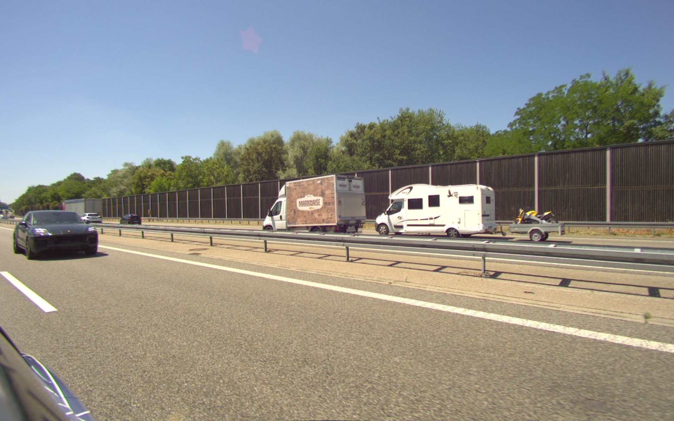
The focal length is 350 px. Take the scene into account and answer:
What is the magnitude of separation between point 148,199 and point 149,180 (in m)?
6.04

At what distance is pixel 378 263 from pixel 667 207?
20858 millimetres

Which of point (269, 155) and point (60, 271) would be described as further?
point (269, 155)

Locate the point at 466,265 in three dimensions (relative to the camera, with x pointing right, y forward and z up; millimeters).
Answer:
(3586, 9345, -1457)

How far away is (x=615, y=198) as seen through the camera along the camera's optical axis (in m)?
21.8

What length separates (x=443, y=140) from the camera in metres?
51.8

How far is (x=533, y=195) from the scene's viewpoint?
15846mm

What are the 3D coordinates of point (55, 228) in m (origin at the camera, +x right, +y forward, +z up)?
(-11.58, 14.71, -0.79)

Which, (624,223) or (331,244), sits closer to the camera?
(331,244)

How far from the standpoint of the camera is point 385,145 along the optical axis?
44.2m

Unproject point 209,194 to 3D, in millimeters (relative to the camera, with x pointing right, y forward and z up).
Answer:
(-18857, 54146, 2162)

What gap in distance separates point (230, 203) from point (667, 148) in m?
45.3

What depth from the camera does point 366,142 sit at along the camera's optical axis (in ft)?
147

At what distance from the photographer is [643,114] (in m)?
26.3

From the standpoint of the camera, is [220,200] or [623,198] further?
[220,200]

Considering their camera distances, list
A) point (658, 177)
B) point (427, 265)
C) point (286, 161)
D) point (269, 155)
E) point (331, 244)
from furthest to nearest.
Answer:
point (286, 161)
point (269, 155)
point (658, 177)
point (331, 244)
point (427, 265)

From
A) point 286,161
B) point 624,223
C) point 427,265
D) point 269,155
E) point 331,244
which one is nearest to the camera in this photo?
point 427,265

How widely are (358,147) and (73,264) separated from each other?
3887cm

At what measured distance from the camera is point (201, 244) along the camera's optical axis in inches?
673

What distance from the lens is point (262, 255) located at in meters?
12.4

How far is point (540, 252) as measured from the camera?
22.9 feet

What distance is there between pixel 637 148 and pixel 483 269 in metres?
20.0

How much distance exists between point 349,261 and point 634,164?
21.2 m
